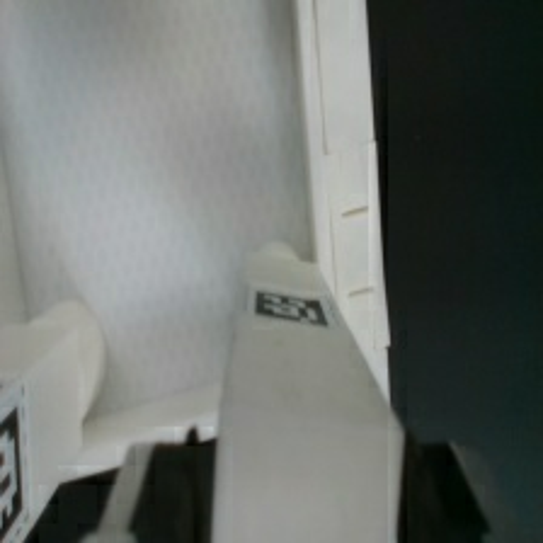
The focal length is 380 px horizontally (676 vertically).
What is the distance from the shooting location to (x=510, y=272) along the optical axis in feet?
0.662

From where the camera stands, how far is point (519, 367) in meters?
0.206

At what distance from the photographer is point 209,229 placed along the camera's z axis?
189 mm

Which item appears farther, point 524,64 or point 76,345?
point 524,64

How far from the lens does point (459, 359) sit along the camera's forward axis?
204 mm

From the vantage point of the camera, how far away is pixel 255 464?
62mm

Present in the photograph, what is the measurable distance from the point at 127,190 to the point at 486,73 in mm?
180

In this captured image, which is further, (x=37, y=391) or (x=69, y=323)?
(x=69, y=323)

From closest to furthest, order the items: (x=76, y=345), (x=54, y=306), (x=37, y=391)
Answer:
(x=37, y=391) < (x=76, y=345) < (x=54, y=306)

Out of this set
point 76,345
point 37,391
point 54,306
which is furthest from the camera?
point 54,306

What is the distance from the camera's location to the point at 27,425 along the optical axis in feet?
0.420

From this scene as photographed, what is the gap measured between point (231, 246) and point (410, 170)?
0.093 meters

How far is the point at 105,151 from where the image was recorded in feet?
0.601

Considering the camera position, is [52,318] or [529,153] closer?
[52,318]

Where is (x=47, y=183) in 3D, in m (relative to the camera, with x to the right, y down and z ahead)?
(-0.109, -0.023, 0.183)

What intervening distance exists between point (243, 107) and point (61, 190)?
90mm

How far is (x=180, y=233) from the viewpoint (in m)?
0.188

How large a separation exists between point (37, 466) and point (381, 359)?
0.138m

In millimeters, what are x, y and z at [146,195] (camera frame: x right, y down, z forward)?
(-62, -20, 186)

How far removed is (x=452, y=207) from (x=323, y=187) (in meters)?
0.077

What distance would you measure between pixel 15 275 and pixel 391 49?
0.190m

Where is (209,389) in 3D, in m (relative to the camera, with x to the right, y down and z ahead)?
(-0.034, 0.035, 0.195)

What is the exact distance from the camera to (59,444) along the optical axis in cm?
15.0
